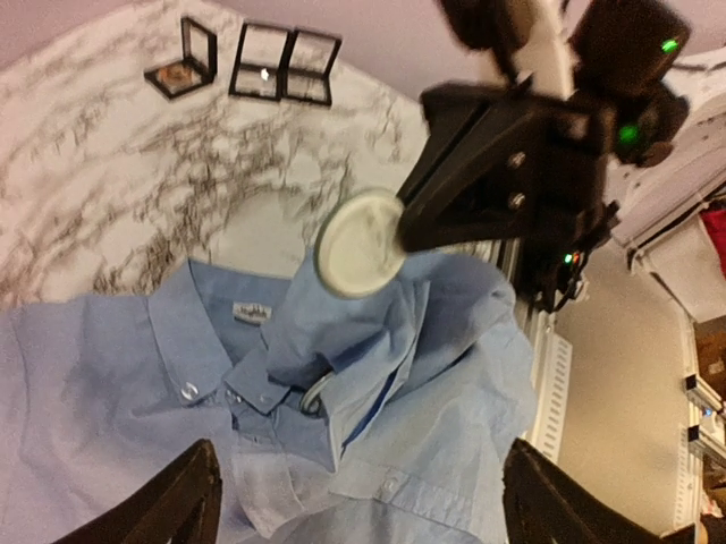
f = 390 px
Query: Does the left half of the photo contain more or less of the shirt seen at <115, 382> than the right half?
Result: more
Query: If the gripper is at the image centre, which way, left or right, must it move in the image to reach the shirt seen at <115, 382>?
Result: left
